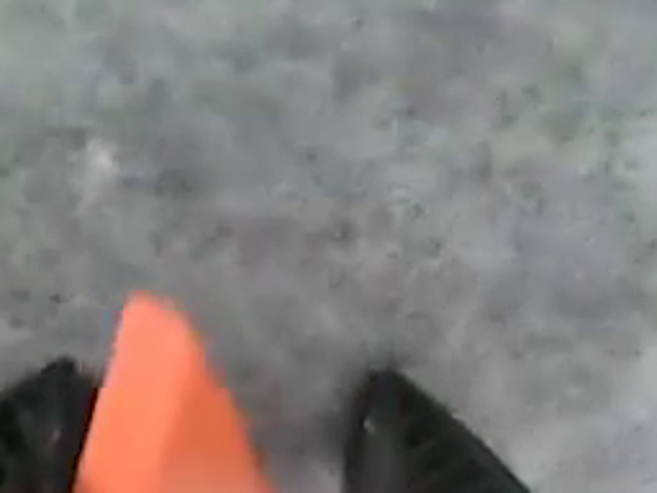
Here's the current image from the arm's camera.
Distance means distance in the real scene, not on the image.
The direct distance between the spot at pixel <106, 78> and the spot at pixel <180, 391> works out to 3.2 cm.
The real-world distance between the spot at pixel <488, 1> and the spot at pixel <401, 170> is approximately 1.8 cm.
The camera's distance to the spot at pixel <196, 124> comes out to 10.9 cm.
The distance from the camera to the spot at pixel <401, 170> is 11.6 cm.
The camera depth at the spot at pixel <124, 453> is 11.3 cm.
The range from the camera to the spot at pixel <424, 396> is 12.3 cm.
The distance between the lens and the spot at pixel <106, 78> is 10.6 cm.
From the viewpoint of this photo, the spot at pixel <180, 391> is 11.4 cm away.
